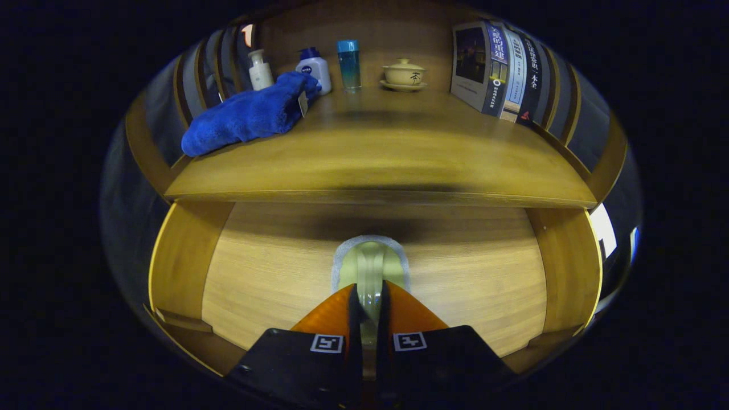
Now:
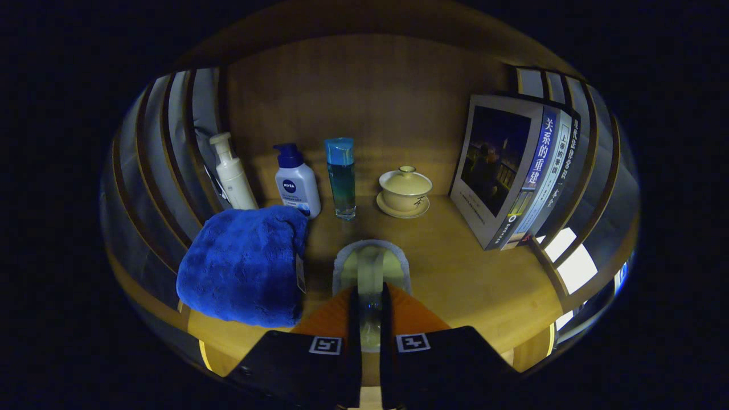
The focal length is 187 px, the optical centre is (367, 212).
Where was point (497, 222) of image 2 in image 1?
[484, 86]
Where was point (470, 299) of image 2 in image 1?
[468, 132]
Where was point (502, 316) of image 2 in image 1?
[510, 153]
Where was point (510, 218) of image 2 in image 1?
[495, 82]
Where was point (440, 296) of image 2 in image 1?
[435, 124]
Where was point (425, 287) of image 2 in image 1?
[419, 119]
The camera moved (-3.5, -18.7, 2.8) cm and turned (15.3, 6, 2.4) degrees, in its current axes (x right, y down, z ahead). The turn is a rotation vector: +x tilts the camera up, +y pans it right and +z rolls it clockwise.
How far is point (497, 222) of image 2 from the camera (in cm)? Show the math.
Match in image 1: (484, 86)
Lens distortion: too large to triangulate
Estimated depth ≈ 21.7 cm
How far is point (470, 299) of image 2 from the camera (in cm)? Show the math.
Match in image 1: (468, 132)
Lens distortion: too large to triangulate
Estimated depth ≈ 18.5 cm
